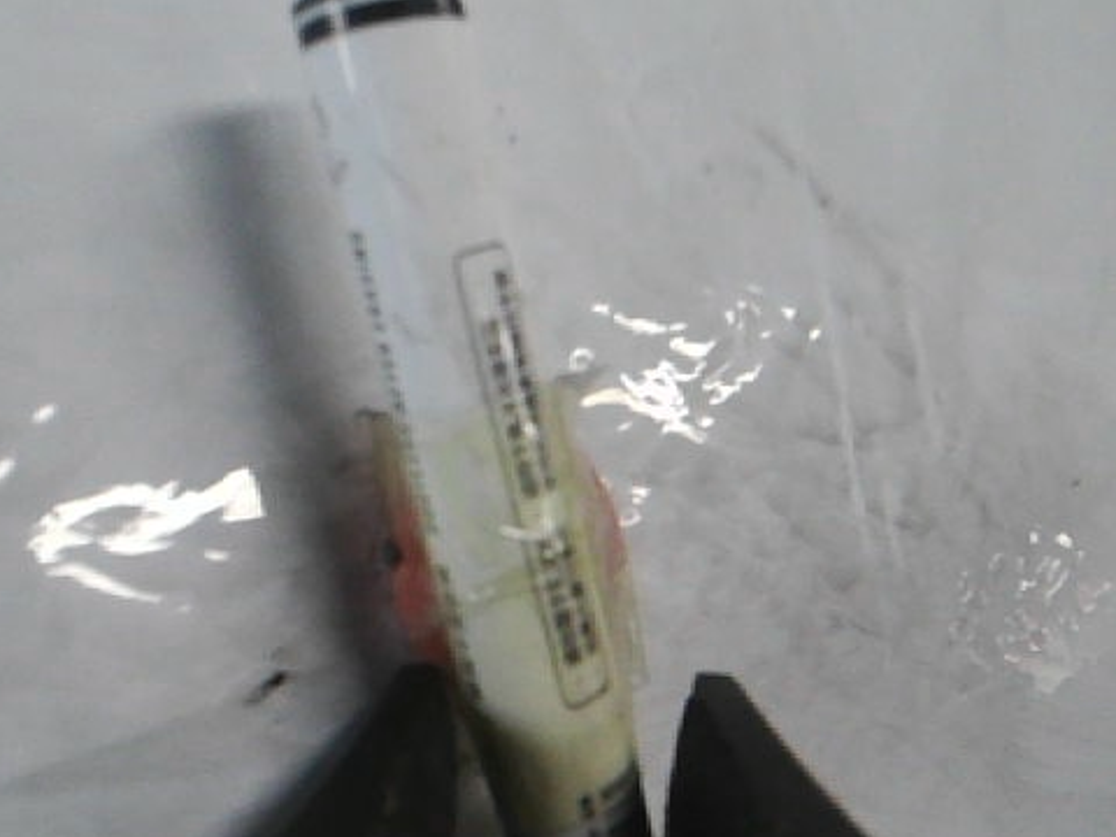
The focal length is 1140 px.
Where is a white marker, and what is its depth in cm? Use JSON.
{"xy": [540, 635], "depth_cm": 9.9}
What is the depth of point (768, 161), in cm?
16.6
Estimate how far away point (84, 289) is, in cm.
10.9
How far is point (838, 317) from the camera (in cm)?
17.4
